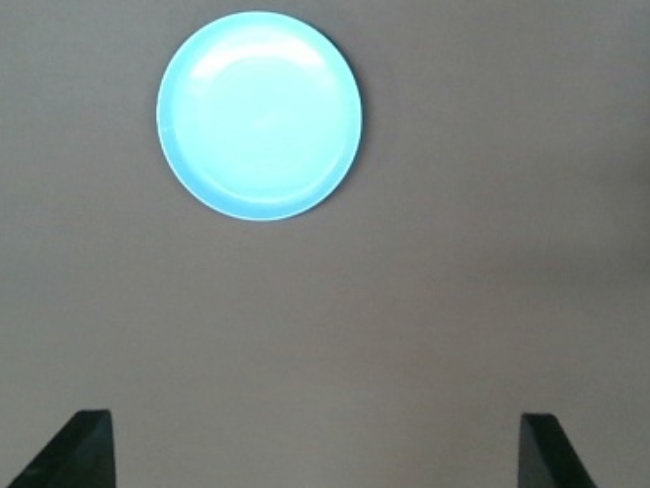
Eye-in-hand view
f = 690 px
- The spot at pixel column 343, row 118 is how far from the camera? Roughly is fine.
- approximately 605 mm
- Depth check: is the spot at pixel column 82, row 212 in front of the spot at pixel column 617, row 7 from the camera's point of view? (Y/N)
- N
- depth from camera for the spot at pixel column 434, row 394
Roughly is fine.
- approximately 662 mm
- depth from camera for the spot at pixel column 539, row 240
Roughly is fine.
- approximately 617 mm
- Report the depth value at the spot at pixel column 467, row 350. Roughly is fine.
- approximately 648 mm
- Tell me the distance from the viewpoint to the spot at pixel column 283, row 130. Roughly is fine.
- approximately 620 mm
